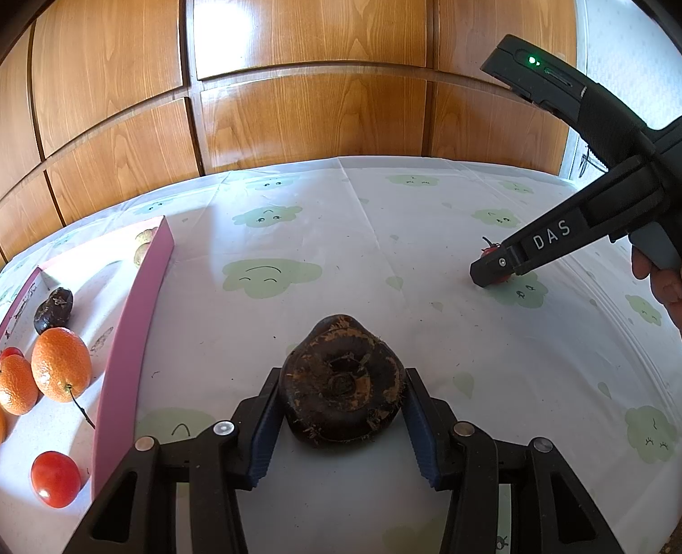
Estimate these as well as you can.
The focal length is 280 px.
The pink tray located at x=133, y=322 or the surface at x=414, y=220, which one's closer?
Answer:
pink tray located at x=133, y=322
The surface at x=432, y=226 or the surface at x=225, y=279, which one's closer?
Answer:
surface at x=225, y=279
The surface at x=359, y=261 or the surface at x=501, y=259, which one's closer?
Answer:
surface at x=501, y=259
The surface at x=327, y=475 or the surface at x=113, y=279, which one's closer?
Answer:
surface at x=327, y=475
